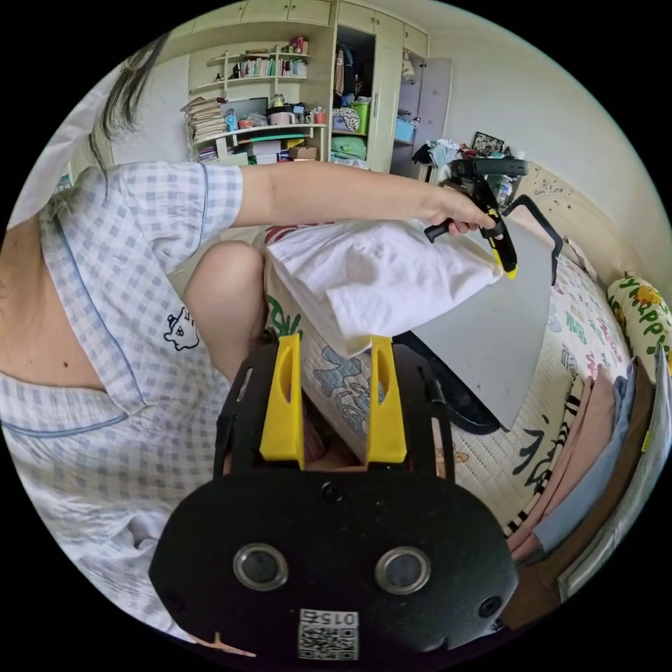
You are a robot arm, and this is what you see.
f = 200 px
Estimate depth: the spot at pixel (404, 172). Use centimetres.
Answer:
258
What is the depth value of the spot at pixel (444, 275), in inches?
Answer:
13
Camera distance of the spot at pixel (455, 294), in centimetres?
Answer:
31
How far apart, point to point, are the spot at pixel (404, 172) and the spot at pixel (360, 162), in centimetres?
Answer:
211
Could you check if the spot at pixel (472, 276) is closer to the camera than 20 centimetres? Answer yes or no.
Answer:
no
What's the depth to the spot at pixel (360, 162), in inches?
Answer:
51
